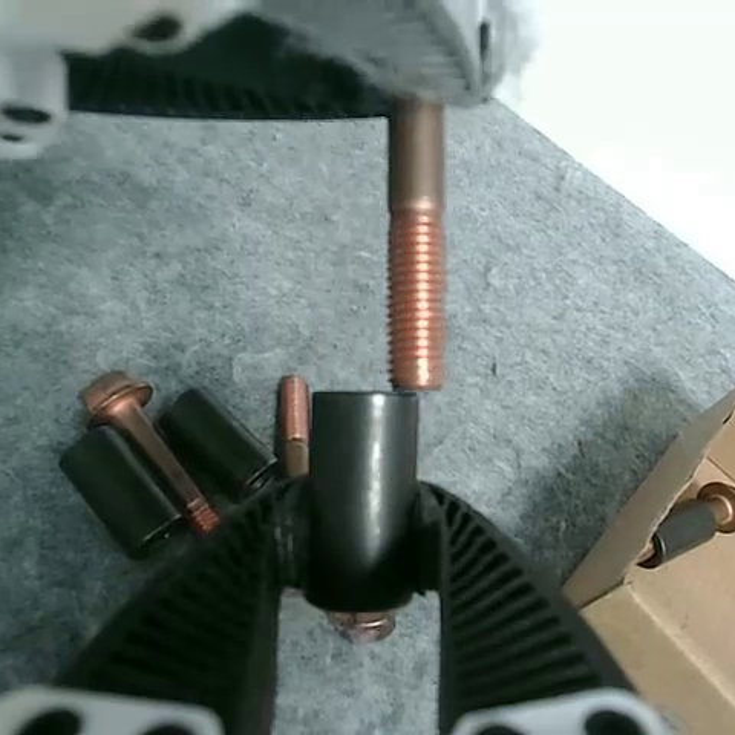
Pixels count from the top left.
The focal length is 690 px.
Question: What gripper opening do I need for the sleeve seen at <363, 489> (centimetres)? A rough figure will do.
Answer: Approximately 2 cm.

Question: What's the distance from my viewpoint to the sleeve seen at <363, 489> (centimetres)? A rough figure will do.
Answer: 11 cm.

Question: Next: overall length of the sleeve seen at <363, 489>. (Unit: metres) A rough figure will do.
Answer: I'd guess 0.04 m.

